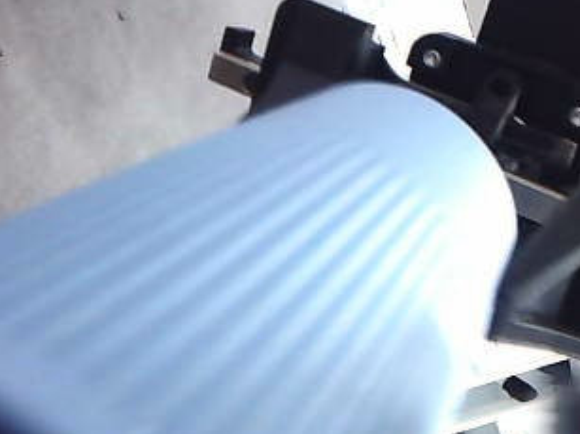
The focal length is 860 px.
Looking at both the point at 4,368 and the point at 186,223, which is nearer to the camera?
the point at 4,368

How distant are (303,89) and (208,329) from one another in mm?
133

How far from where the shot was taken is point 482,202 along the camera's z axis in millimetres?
151

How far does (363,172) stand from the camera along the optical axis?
123mm

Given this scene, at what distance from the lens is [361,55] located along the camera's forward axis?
21.2 cm

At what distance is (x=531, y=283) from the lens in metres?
0.17

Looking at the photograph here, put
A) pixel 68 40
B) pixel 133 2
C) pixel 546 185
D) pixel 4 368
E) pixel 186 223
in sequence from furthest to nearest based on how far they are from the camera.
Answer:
pixel 133 2 > pixel 68 40 > pixel 546 185 > pixel 186 223 > pixel 4 368

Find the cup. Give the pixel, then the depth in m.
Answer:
(182, 359), 0.080 m

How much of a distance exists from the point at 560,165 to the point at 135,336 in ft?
0.50

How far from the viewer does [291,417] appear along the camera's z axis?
0.271 feet

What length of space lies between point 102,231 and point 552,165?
5.64 inches

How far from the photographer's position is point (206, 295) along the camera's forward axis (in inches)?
3.42

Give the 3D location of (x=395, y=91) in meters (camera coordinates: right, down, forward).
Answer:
(0.021, -0.026, 0.172)

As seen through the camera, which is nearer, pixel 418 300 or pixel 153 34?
pixel 418 300

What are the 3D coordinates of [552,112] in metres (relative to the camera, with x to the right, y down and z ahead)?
(0.067, -0.027, 0.212)

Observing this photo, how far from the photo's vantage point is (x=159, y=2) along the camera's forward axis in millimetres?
411

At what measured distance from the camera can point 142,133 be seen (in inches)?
15.17

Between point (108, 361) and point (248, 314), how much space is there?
0.01m
